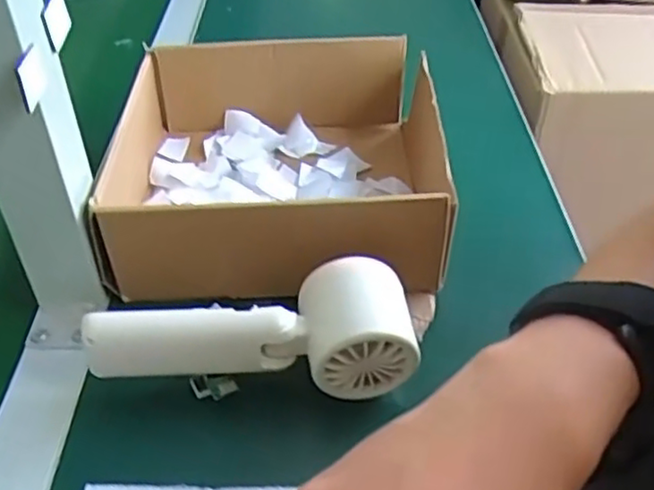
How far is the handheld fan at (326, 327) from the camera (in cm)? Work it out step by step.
Opposite edges: (91, 374), (408, 306)
Physical size ~ 16.7 cm
Size in the image = sqrt((408 - 91)**2 + (374 - 306)**2) = 324 px
Focal length ~ 680 px
Depth = focal length * physical size / size in the image = 680 * 16.7 / 324 = 35.0 cm
